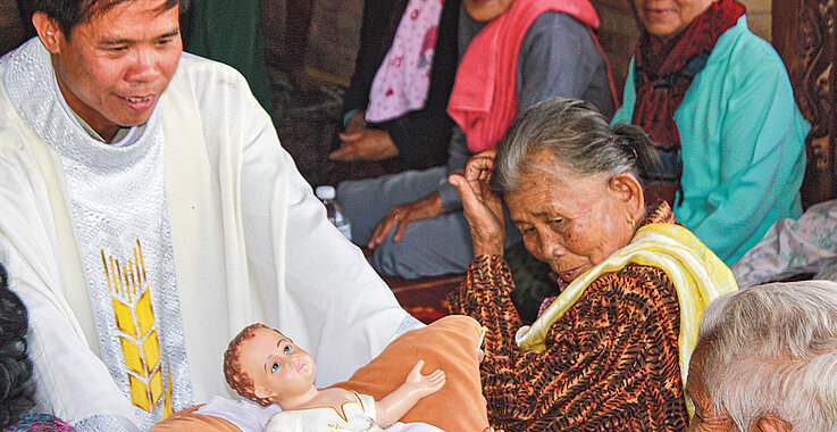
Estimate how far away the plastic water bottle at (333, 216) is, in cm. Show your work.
Edges: (321, 185), (351, 241)
Actual span ≈ 30.2 cm
Apparent span = √((351 - 321)² + (241 - 185)²) = 64 px
Focal length ≈ 870 px
Distance from the camera = focal length × actual span / apparent span = 870 × 30.2 / 64 = 410.5 cm
